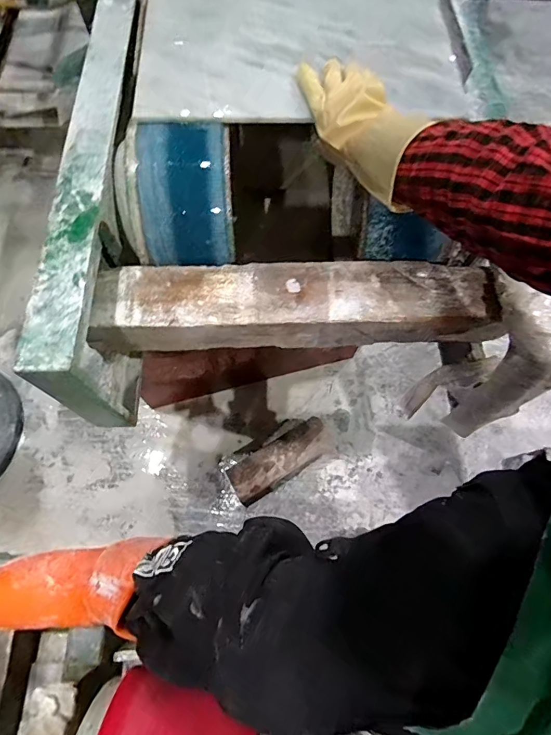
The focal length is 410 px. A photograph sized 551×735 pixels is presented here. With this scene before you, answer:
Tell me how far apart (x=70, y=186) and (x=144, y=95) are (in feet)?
0.518

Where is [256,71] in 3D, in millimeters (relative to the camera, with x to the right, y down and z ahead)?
(-28, -418, 585)

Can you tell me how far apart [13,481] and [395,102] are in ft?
3.860

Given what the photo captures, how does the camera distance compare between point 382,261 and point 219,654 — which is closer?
point 219,654

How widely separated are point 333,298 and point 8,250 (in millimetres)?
1214

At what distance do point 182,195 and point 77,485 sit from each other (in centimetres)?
83.1

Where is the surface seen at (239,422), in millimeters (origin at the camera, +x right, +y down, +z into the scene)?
(-99, 150, 1134)

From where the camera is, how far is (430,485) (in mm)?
1075

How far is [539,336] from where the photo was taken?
1.492ft

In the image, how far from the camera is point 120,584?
44.9 cm

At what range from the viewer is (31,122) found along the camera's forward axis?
127.4 cm

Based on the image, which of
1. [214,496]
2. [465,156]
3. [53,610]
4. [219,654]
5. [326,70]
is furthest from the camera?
[214,496]

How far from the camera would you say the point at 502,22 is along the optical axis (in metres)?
1.878

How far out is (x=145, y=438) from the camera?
1107 millimetres

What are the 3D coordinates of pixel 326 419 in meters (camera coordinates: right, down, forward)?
(0.140, 0.144, 1.143)

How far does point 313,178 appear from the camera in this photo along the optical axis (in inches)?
53.67

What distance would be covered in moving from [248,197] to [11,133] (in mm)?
793

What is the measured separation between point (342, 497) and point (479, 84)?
0.892m

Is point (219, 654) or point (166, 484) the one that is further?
point (166, 484)

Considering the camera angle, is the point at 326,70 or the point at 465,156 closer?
the point at 465,156

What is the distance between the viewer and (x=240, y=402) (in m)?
1.146

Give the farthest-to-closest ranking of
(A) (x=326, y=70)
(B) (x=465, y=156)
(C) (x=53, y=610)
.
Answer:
(A) (x=326, y=70), (C) (x=53, y=610), (B) (x=465, y=156)

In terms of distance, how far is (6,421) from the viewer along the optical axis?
3.676 feet
